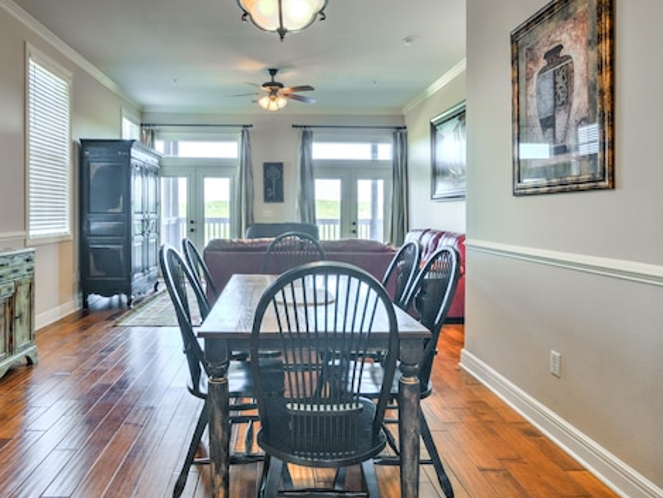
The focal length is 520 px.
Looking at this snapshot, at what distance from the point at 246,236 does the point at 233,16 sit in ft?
14.0

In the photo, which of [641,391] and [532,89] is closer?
[641,391]

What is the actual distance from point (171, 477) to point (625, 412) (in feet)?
6.25

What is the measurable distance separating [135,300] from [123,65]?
9.58 ft

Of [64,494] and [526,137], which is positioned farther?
[526,137]

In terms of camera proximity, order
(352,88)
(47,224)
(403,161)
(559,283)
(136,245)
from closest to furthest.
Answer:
(559,283) → (47,224) → (136,245) → (352,88) → (403,161)

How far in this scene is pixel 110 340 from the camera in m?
4.47

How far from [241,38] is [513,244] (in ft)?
11.8

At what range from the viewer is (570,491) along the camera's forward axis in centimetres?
220

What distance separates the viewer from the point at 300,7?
2819 millimetres

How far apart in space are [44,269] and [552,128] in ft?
15.4

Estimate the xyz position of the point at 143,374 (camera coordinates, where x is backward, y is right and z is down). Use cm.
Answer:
(-356, -134, 89)

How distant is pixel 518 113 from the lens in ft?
10.2

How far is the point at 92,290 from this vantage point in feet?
19.6

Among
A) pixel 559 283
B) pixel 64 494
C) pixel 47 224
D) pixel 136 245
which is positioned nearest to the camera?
pixel 64 494

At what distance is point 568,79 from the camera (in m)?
2.60

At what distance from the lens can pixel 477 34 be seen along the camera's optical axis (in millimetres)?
3795

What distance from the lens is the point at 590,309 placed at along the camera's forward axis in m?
2.44

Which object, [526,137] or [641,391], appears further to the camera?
[526,137]

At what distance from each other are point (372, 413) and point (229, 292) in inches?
42.9

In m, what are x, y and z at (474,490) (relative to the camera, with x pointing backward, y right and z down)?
(-2.18, 0.58, 1.00)

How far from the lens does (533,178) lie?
296cm

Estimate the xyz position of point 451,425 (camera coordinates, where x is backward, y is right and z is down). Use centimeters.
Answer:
(-287, 65, 96)
